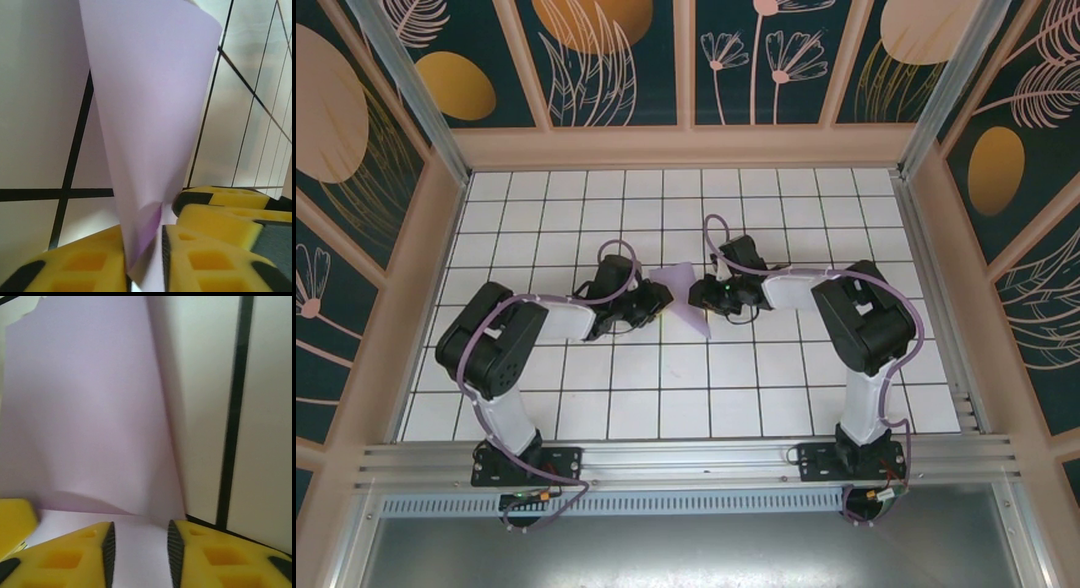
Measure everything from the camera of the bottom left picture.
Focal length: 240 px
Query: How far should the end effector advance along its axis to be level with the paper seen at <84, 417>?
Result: Roughly 4.4 cm.
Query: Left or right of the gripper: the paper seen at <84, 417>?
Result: Left.
